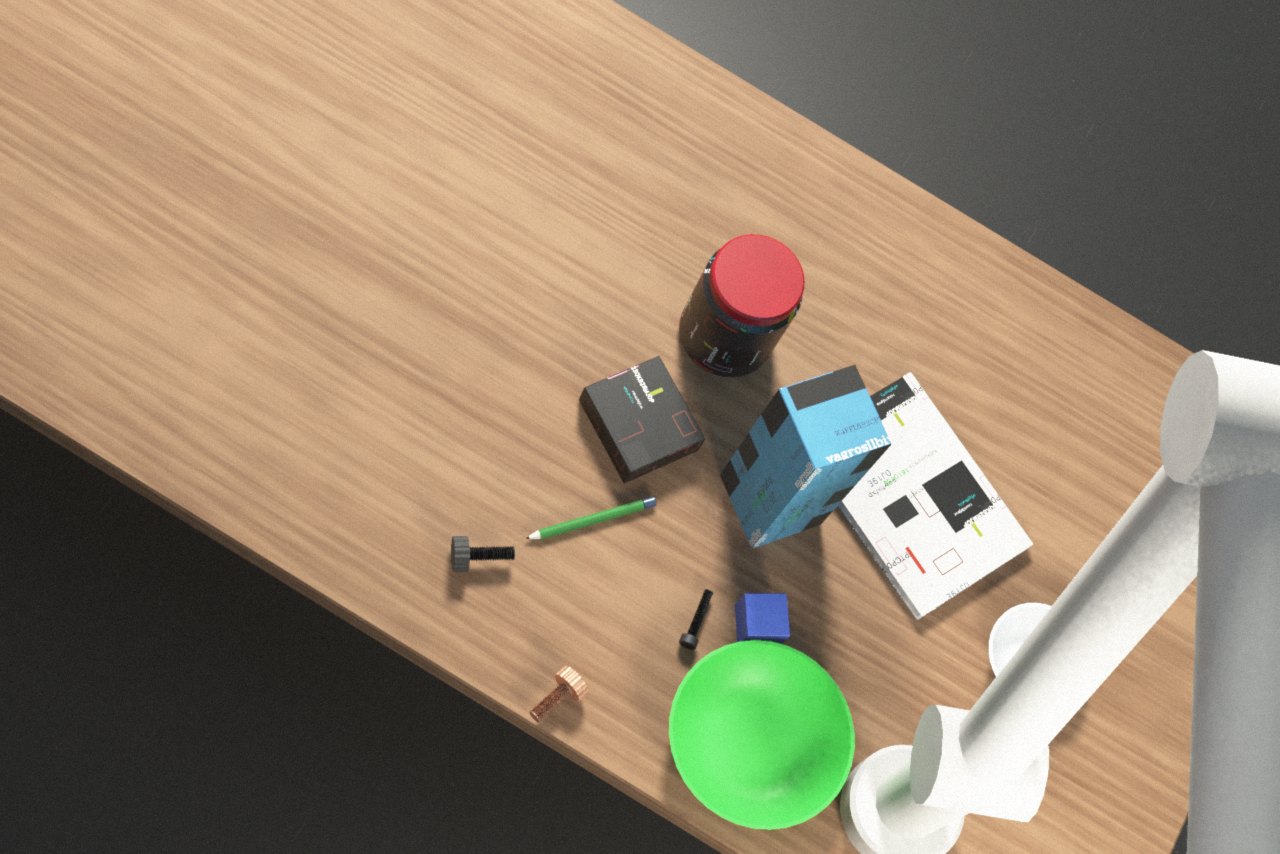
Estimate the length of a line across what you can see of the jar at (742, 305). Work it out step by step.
True size: about 8.1 cm
Edges: (699, 280), (784, 331)
Apparent size = sqrt((784 - 699)^2 + (331 - 280)^2) = 99 px
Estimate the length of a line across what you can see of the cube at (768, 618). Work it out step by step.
True size: about 4.2 cm
Edges: (736, 617), (788, 619)
Apparent size = sqrt((788 - 736)^2 + (619 - 617)^2) = 52 px
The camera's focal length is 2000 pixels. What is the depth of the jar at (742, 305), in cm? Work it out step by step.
Depth = focal length * true size / apparent size = 2000 * 8.1 / 99 = 163.6 cm
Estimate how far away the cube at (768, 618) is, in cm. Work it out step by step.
Depth = focal length * true size / apparent size = 2000 * 4.2 / 52 = 161.5 cm
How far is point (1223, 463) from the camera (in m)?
1.066
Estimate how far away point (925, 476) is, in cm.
172.1
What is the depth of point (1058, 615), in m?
1.264
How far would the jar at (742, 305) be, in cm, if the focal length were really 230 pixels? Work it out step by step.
Depth = focal length * true size / apparent size = 230 * 8.1 / 99 = 18.8 cm
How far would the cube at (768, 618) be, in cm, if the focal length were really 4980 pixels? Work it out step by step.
Depth = focal length * true size / apparent size = 4980 * 4.2 / 52 = 402.2 cm
